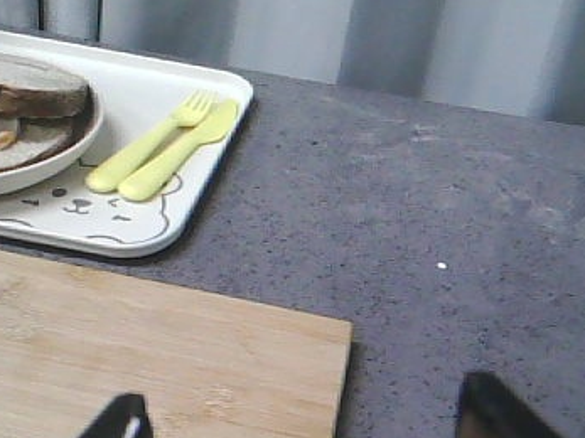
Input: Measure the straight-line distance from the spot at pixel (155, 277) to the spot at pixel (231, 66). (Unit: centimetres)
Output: Around 32.6 centimetres.
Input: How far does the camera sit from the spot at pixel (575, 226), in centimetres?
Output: Roughly 56.5 centimetres from the viewpoint.
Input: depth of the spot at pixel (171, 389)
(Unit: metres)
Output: 0.370 metres, roughly.
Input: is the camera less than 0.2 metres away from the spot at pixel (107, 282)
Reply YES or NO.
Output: NO.
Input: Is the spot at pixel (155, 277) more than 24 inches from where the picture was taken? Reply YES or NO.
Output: NO.
